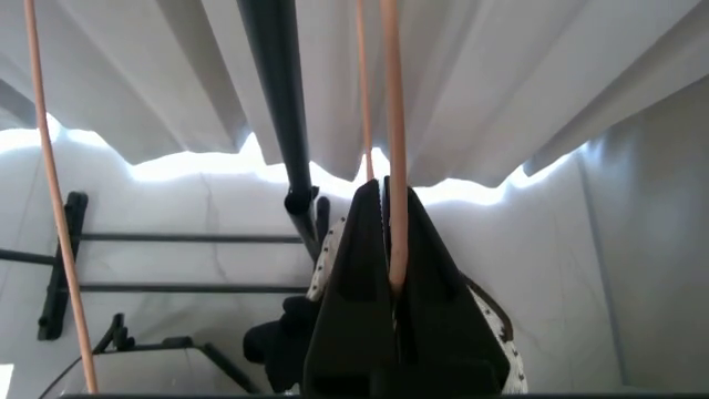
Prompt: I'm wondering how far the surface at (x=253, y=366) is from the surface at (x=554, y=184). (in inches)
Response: About 42.7 inches, straight-line.

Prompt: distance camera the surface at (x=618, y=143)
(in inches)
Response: The camera is 42.3 inches from the surface at (x=618, y=143).

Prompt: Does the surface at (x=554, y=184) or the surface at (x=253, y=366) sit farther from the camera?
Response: Probably the surface at (x=554, y=184).

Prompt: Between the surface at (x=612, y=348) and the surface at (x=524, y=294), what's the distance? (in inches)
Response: They're about 12.1 inches apart.

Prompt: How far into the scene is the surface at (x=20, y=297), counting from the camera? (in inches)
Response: About 38.4 inches.

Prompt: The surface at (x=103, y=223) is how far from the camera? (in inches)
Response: Roughly 41.4 inches from the viewpoint.

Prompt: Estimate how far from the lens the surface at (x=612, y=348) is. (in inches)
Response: Maybe 42.2 inches.

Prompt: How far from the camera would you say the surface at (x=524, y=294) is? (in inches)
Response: About 43.0 inches from the camera.

